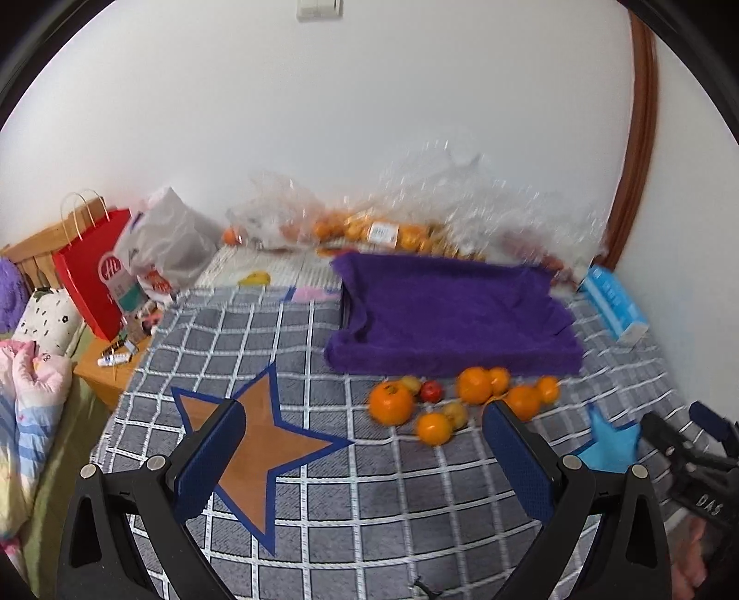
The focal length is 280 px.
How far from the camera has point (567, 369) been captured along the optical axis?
309mm

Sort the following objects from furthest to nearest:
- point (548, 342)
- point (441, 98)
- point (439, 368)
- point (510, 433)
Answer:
point (441, 98), point (548, 342), point (439, 368), point (510, 433)

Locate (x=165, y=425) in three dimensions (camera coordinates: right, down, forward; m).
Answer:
(-0.206, 0.108, 0.227)

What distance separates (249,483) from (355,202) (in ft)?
1.678

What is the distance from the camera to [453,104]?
41.9 cm

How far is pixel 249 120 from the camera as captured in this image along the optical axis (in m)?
0.439

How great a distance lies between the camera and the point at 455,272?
1.482 feet

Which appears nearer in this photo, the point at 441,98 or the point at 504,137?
the point at 441,98

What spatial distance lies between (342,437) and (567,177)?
0.722 m

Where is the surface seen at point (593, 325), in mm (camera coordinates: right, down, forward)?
(406, 8, 383)

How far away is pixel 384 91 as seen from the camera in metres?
0.411

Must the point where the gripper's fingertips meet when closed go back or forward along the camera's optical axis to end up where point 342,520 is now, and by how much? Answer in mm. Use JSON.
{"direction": "forward", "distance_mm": 60}

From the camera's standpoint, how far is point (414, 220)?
520 mm

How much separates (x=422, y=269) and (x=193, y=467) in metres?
0.428

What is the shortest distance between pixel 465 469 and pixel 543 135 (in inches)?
25.93

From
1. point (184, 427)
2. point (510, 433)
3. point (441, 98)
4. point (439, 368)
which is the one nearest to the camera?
point (510, 433)

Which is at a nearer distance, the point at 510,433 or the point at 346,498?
the point at 510,433

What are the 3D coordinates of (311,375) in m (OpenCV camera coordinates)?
(-0.057, 0.058, 0.300)

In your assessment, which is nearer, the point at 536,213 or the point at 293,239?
the point at 536,213

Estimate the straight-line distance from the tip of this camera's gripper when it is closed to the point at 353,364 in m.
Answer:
0.167

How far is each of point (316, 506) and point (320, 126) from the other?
59.9 centimetres

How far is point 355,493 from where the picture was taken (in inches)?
8.21

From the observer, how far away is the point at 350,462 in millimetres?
229

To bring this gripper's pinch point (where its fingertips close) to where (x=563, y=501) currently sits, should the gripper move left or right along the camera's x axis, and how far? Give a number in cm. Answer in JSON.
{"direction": "right", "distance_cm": 5.1}

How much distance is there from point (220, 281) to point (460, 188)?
47.2 centimetres

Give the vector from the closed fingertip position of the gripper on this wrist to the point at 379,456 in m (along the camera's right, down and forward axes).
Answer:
(0.014, 0.088, 0.106)

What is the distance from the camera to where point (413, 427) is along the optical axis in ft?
0.855
